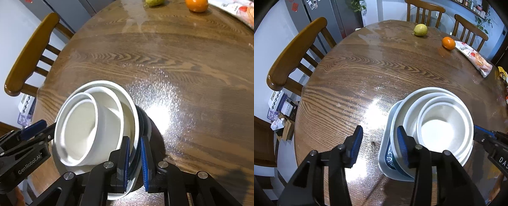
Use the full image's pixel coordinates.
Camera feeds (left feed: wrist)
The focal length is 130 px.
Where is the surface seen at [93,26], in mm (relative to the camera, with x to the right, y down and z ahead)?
(-125, -280, 403)

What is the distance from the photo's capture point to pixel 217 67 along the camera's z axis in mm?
174

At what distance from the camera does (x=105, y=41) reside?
322mm

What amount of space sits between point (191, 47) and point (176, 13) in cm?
14.1

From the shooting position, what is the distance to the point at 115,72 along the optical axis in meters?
0.26

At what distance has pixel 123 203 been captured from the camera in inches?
6.16

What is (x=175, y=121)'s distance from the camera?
6.91 inches

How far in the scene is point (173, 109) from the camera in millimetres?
183

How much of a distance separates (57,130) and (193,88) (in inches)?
8.25

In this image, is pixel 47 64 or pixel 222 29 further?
pixel 47 64

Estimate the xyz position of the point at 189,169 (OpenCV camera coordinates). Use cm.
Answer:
(8.2, 8.8, 14.2)

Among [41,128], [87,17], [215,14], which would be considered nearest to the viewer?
[41,128]

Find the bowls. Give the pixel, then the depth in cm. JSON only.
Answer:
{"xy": [85, 126], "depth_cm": 17.2}

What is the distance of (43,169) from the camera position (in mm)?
254

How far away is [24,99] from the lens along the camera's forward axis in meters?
1.24

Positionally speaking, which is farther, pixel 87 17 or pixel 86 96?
pixel 87 17

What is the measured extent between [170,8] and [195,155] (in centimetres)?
36.9

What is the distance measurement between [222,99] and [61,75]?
40.3cm
